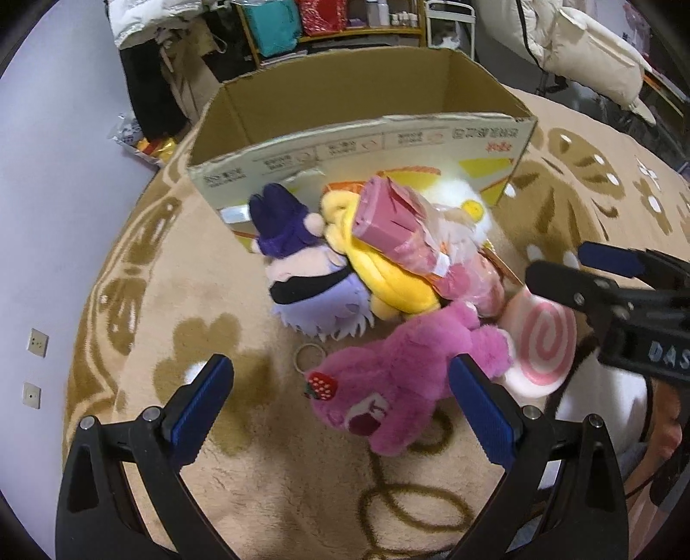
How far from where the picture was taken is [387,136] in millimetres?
137

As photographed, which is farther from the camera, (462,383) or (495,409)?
(462,383)

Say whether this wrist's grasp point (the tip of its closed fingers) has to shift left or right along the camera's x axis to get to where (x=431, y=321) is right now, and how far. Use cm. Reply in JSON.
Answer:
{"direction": "right", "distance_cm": 4.7}

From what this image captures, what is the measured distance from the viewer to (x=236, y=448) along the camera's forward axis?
0.507 feet

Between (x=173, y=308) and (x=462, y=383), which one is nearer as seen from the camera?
(x=462, y=383)

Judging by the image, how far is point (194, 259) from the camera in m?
0.240

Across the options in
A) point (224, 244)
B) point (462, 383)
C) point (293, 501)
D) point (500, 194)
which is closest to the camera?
point (462, 383)

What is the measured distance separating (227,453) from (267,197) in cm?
18.1

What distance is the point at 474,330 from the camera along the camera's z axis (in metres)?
0.129

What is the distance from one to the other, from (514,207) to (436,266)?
0.527 feet

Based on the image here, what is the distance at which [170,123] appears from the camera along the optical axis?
0.758 m

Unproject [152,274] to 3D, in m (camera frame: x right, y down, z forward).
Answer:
(-0.211, -0.007, 0.242)

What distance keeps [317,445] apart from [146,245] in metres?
0.296

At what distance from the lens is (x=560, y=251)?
19.6 cm

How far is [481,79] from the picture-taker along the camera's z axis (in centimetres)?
16.5

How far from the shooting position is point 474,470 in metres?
0.132

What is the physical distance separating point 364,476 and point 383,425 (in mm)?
62

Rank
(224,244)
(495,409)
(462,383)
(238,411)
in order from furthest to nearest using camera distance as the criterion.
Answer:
(224,244)
(238,411)
(462,383)
(495,409)

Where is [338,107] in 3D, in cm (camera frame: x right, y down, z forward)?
(-0.3, -18.9, 24.5)

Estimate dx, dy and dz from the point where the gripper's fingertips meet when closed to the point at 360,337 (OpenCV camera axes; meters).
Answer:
(0.014, 0.006, 0.058)

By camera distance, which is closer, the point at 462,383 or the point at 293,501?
the point at 462,383

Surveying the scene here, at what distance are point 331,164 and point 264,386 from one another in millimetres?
159

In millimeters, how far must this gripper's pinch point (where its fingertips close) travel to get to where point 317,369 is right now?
19

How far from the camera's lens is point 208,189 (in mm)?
148

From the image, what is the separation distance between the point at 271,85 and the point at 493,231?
0.256m

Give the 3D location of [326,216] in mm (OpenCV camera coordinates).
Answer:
(-10, -44, 177)

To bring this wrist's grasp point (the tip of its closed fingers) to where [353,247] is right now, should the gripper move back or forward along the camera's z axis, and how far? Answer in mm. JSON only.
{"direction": "forward", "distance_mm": 23}
